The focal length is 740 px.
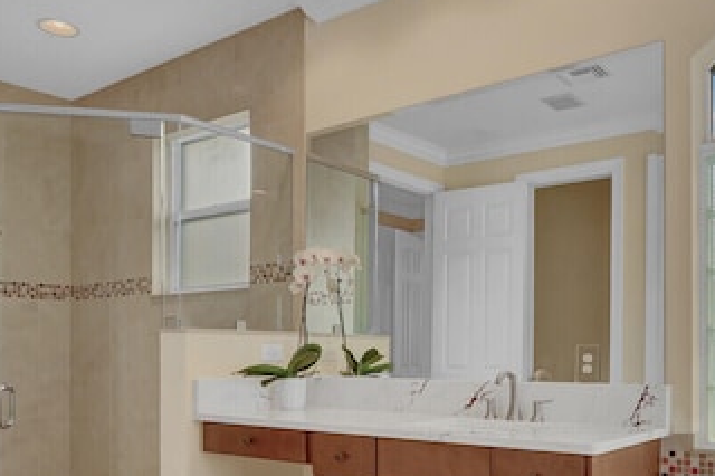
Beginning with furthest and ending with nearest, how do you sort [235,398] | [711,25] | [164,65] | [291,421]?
[164,65] → [235,398] → [291,421] → [711,25]

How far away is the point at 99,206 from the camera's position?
3293 millimetres

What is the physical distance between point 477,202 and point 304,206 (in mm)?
984

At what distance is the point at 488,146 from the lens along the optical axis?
105 inches

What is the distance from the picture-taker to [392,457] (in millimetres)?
2234

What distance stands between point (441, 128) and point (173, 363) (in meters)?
1.36

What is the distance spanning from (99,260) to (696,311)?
2.43 m

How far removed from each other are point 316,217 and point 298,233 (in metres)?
0.12

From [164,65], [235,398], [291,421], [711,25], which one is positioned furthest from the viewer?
[164,65]

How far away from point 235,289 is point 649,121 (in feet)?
5.98

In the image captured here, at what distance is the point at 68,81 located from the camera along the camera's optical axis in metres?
4.59

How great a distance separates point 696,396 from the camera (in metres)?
2.08

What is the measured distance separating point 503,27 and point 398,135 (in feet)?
1.93

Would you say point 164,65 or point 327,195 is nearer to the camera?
point 327,195

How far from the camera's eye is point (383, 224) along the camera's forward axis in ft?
9.73

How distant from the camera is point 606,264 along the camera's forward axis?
230 cm

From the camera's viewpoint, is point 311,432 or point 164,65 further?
point 164,65

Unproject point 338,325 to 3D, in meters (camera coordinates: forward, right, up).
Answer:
(3.17, -0.07, -0.37)

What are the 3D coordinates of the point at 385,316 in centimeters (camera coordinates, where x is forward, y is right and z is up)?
(295, 12, -31)

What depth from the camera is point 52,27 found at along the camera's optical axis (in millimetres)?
3907

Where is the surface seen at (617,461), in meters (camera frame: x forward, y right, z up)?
(1.89, 0.71, -0.61)

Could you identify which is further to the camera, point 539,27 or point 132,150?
point 132,150

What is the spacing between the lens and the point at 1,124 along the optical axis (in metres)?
3.14
